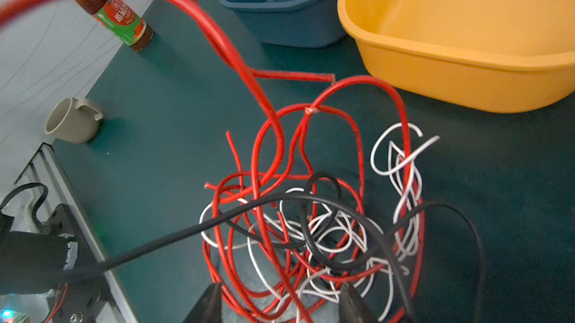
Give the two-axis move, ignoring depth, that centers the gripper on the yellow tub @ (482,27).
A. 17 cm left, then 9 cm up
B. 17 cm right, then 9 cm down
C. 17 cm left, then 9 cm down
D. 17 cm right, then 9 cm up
D. 17 cm right, then 9 cm up

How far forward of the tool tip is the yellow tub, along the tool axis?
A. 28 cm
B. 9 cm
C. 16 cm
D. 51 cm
C. 16 cm

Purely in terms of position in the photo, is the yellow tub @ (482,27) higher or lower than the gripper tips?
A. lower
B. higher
B. higher

